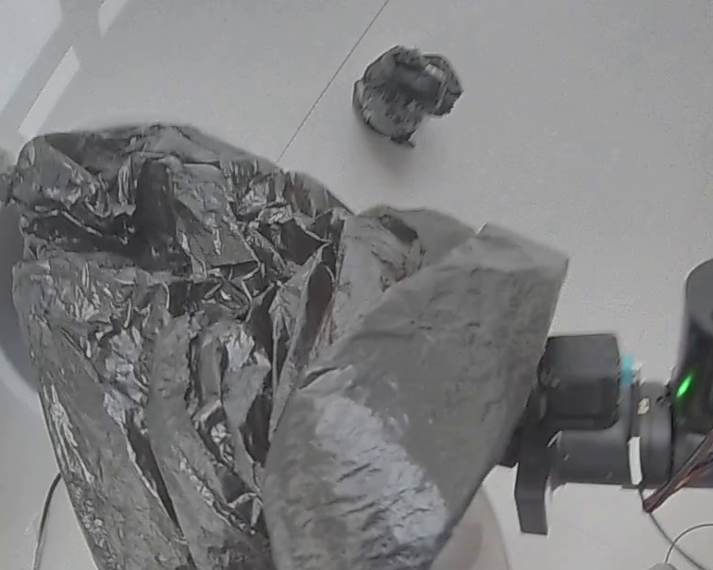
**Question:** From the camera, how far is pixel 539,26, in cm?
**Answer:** around 71.5 cm

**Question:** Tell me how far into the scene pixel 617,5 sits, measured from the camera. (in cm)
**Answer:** around 79.3 cm

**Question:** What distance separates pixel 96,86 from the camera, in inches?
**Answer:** around 18.4 in

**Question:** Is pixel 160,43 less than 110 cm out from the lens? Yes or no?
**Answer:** yes

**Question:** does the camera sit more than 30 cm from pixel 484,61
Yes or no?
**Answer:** yes

